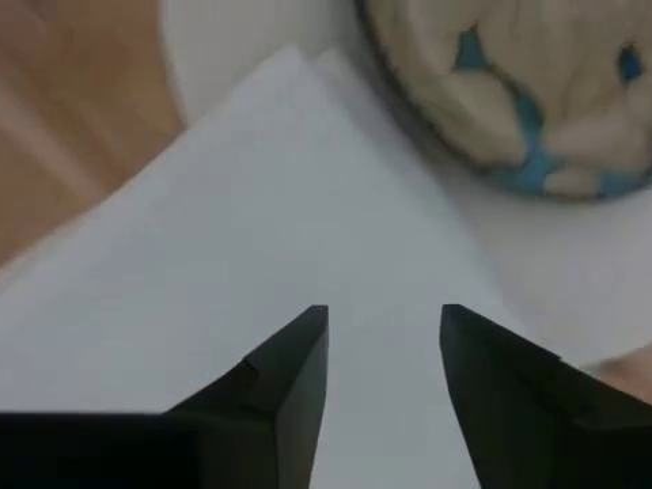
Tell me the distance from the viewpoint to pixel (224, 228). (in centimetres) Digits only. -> 20.0
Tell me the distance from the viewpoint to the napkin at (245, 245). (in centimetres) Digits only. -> 20.2
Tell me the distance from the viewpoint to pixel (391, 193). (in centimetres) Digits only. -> 20.8
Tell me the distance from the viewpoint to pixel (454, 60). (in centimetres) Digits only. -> 19.7
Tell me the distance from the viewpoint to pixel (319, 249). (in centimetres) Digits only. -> 20.6
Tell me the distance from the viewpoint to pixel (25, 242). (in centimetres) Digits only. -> 19.1
